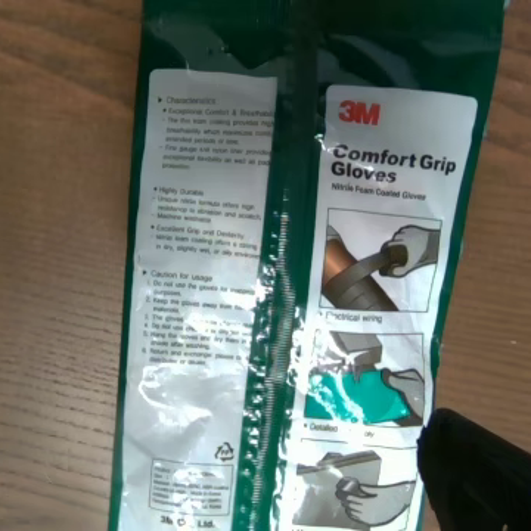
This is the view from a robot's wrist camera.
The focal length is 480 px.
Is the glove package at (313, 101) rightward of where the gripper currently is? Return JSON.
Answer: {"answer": true}
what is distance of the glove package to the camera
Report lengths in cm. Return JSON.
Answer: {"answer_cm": 18.0}
